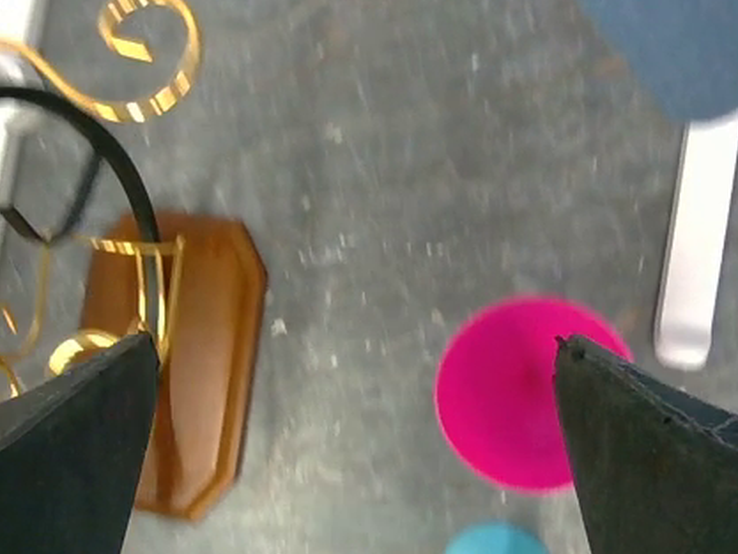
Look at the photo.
Q: What's the range from the camera to point [436, 29]? Answer in a sentence.
A: Point [436, 29] sits about 482 mm away.
Q: What is the depth value of point [372, 269]? Answer in a sentence.
A: It's roughly 477 mm from the lens.
Q: Between point [581, 471] and point [9, 482], what's the distance? Answer in a sentence.
A: The distance is about 98 mm.
Q: What is the distance between the camera and point [9, 482]? Tell me briefly.
A: 86 mm, roughly.
Q: Is point [655, 218] further back in the scene than point [48, 443]? Yes or no?
A: yes
